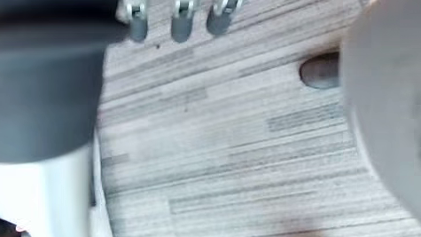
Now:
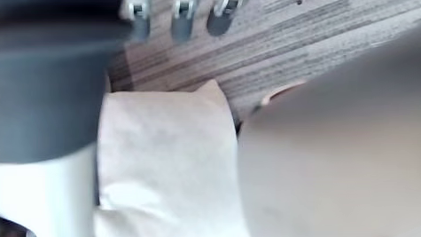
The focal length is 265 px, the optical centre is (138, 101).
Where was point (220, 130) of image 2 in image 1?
hidden
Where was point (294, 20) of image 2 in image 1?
[151, 63]
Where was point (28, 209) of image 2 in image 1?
on the gripper
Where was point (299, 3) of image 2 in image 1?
[156, 47]
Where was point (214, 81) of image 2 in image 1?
hidden
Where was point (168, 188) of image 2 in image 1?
out of view
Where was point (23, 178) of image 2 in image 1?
on the gripper
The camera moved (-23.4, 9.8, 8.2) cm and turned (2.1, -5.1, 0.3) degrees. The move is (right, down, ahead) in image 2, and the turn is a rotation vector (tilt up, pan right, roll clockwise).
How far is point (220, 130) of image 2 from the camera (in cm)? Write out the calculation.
Match in image 1: hidden, so can't triangulate
Depth ≈ 49.3 cm
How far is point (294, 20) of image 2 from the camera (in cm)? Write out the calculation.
Match in image 1: (151, 63)
Lens distortion: small
Without the rotation = (151, 63) rotated by (-2.1, 5.1, -0.3) degrees = (175, 72)
Parallax in x = 175 - 294 = -119 px
Pixels from centre = 175 - 138 = 37 px
Depth = (focal length × move right - pixels from centre × move ahead) / parallax = (265 × (-23.4) - 37 × 8.2) / (-119) = (-6201 - 303.4) / (-119) = -6504.4 / (-119) = 54.7 cm
